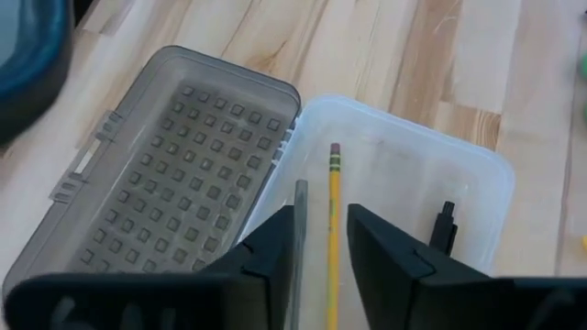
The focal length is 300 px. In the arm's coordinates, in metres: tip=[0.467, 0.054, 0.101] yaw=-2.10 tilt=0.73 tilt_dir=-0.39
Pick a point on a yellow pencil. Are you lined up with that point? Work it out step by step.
Yellow pencil: pixel (334, 228)
Where the gripper would land, going straight down: (329, 248)
Error right in the picture ≈ 0.005 m
Error up in the picture ≈ 0.013 m
Picture right, in the arm's axes = (cos(yaw), sin(yaw)) = (cos(-2.10), sin(-2.10)) = (-0.505, -0.863)
Picture up, in the arm's axes = (-sin(yaw), cos(yaw)) = (0.863, -0.505)
Move = error right × picture right + error up × picture up = 0.005 × (-0.505, -0.863) + 0.013 × (0.863, -0.505) = (0.009, -0.011) m
Goal = tip + move = (0.467, 0.054) + (0.009, -0.011) = (0.476, 0.043) m
Distance to move = √(0.009² + (-0.011)²) = 0.014 m
Lined up (within 0.02 m)? 0.014 < 0.02, so yes
